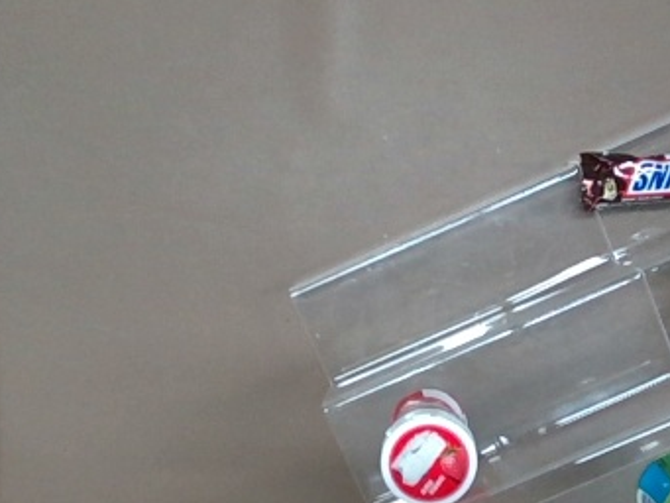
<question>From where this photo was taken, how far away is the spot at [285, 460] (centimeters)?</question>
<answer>I'd say 59.3 cm.</answer>
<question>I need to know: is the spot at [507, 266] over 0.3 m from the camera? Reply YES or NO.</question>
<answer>YES</answer>
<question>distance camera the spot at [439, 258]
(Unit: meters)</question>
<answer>0.573 m from the camera.</answer>
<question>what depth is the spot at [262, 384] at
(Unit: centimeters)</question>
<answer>Roughly 59.4 cm.</answer>
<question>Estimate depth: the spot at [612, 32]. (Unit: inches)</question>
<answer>That's 22.1 in.</answer>
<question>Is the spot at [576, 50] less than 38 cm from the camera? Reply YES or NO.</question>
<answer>NO</answer>
